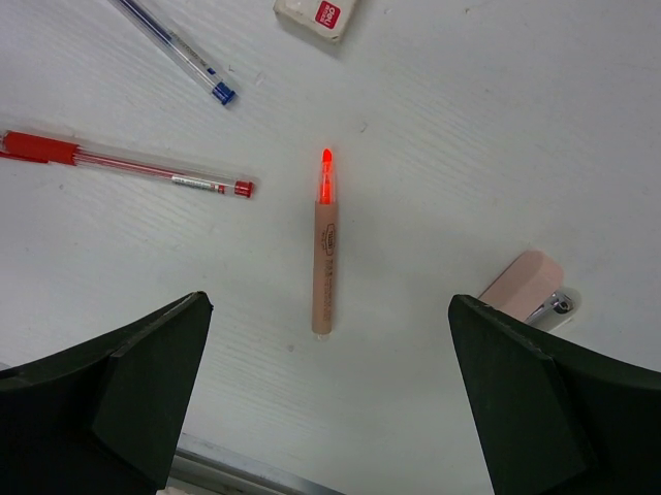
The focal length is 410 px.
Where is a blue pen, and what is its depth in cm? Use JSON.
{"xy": [196, 62], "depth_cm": 17.9}
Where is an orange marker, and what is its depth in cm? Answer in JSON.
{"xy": [326, 201], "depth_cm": 20.5}
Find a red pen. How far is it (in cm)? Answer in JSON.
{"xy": [24, 146], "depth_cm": 18.4}
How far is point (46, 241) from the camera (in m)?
0.210
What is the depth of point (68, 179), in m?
0.198
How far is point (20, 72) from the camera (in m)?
0.180
